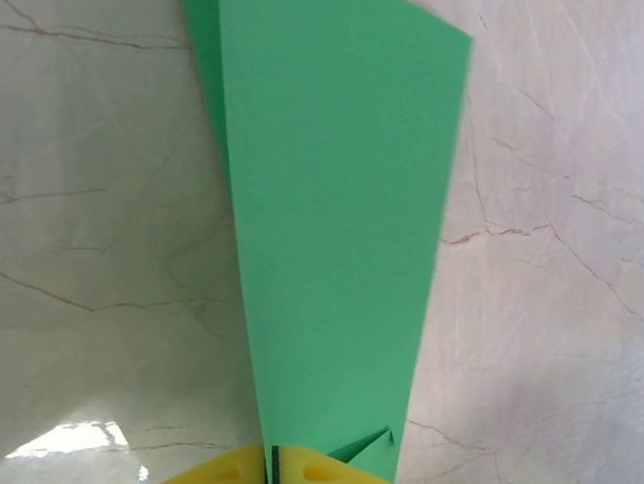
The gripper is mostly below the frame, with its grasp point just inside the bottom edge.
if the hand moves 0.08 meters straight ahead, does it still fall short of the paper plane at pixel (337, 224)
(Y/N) N
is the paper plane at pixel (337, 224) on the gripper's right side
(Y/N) Y
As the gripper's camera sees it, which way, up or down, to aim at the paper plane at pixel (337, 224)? Needs to go up.
